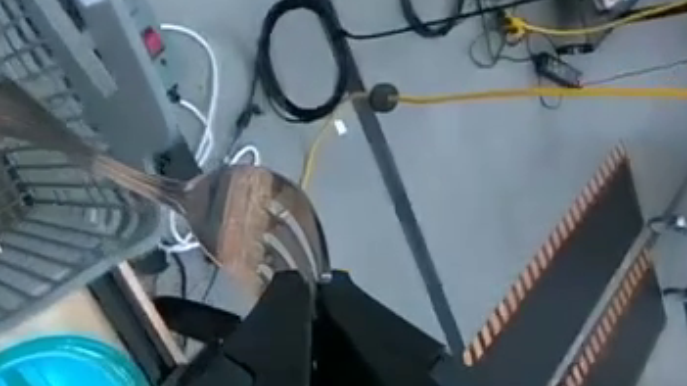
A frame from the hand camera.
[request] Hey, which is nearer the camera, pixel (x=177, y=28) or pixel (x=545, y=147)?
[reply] pixel (x=177, y=28)
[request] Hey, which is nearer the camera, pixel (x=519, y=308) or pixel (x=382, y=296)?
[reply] pixel (x=382, y=296)
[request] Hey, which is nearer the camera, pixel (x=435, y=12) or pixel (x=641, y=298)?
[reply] pixel (x=435, y=12)
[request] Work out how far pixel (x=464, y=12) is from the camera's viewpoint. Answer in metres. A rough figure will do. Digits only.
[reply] 2.1
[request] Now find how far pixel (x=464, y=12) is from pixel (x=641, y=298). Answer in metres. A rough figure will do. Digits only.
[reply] 1.6
